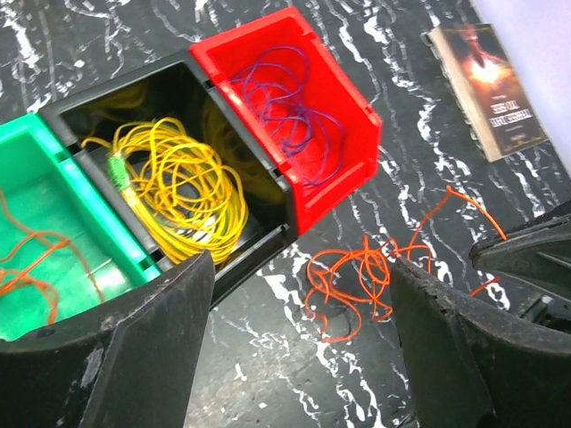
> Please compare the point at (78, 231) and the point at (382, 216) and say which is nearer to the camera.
The point at (78, 231)
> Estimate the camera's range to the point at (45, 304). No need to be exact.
0.30 m
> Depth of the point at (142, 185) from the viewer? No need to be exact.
0.34 m
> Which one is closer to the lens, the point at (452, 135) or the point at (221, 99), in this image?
The point at (221, 99)
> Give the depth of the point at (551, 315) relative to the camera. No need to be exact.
0.48 m
